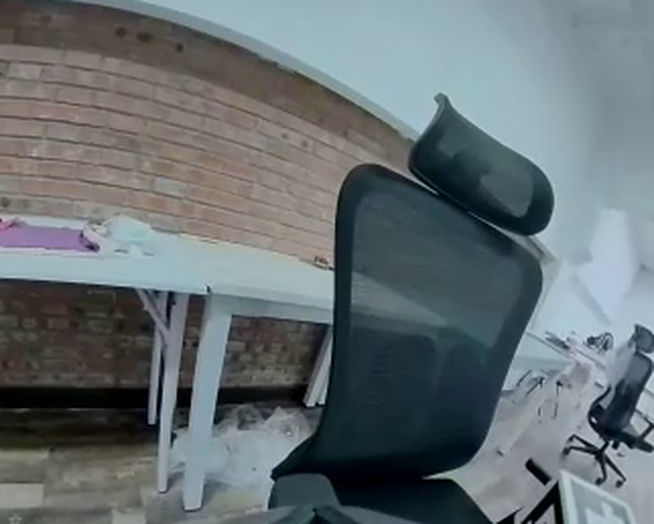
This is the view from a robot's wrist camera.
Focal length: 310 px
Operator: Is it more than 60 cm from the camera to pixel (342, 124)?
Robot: Yes.
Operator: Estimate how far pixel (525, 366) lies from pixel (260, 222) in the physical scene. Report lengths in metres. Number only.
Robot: 1.171
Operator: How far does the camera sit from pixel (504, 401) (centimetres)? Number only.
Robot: 253.9
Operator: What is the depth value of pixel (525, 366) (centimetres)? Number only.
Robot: 105.3
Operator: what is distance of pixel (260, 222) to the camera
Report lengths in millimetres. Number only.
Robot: 1199
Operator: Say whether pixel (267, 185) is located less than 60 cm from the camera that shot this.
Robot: No.
